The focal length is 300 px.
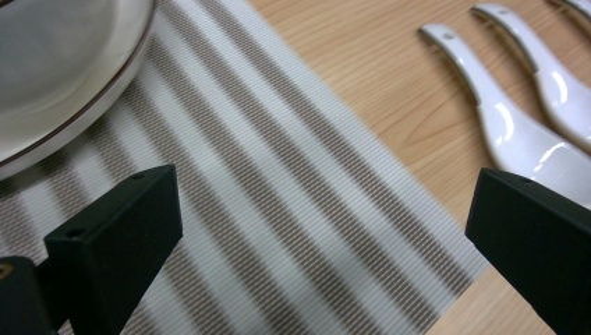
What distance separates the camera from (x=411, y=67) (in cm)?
18.3

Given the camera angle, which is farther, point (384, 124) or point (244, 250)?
point (384, 124)

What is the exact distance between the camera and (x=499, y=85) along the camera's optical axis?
0.18 m

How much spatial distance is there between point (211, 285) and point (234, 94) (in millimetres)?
96

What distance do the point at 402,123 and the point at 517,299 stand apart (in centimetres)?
9.7

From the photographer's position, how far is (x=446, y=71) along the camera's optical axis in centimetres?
18.4

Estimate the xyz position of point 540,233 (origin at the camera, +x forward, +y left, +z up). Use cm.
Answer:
(6.8, -5.5, -1.5)

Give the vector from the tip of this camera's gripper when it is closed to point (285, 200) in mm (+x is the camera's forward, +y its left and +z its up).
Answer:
(27, 15, -8)

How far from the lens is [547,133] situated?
0.16m

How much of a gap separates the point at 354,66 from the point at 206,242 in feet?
0.42

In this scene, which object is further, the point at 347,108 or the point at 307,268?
the point at 347,108

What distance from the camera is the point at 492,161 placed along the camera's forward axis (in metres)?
0.16

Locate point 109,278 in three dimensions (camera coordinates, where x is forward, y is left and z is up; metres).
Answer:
(0.059, 0.037, -0.022)

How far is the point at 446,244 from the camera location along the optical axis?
13.8cm

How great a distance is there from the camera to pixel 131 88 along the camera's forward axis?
160 mm

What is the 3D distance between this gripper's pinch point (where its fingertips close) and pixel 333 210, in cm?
3.1

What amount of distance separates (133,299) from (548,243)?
0.306 feet

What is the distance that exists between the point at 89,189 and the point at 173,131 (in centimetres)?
4.5

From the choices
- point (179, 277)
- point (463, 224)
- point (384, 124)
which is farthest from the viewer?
point (384, 124)

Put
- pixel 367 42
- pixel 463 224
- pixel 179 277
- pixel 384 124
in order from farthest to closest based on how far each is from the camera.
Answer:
pixel 367 42, pixel 384 124, pixel 463 224, pixel 179 277

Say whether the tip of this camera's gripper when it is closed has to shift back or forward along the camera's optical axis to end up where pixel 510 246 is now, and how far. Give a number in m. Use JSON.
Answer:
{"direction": "back", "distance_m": 0.037}

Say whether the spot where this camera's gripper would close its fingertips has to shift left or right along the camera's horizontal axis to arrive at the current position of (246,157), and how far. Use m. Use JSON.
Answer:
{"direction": "left", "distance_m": 0.034}

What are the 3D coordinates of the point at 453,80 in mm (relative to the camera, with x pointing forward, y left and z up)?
(181, -95, 53)

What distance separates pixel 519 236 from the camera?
0.07 meters

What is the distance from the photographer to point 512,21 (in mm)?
195

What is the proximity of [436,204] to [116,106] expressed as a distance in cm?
16.8
